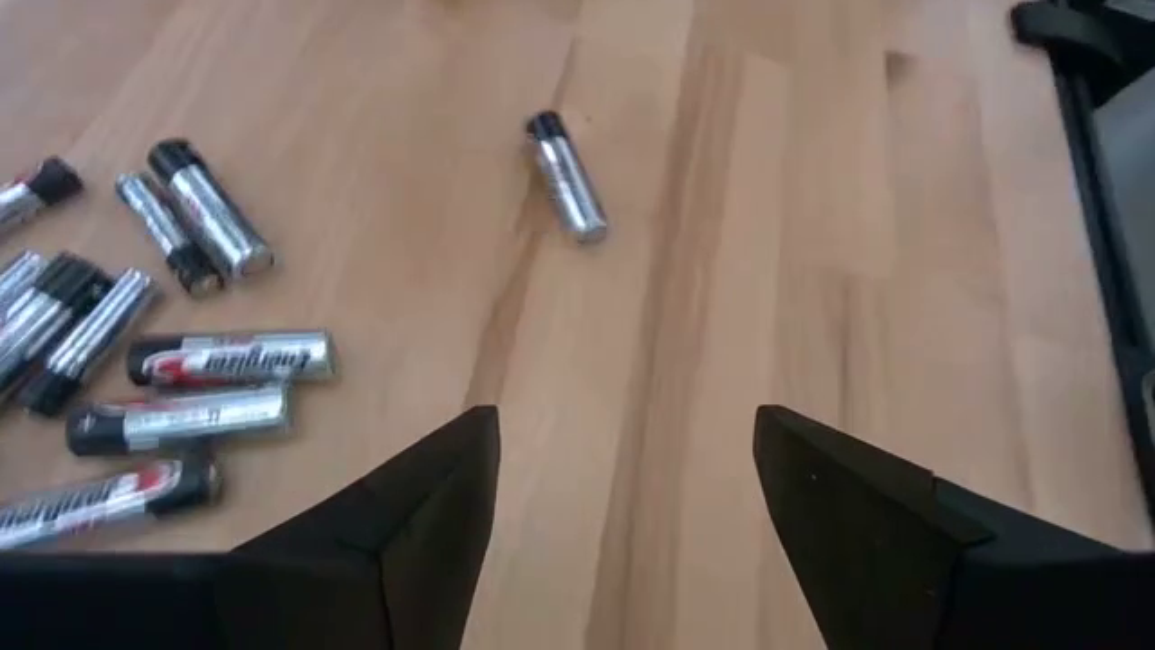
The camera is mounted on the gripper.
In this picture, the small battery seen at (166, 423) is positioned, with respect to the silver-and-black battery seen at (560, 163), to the left.
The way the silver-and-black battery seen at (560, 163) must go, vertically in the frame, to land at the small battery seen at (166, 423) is down.
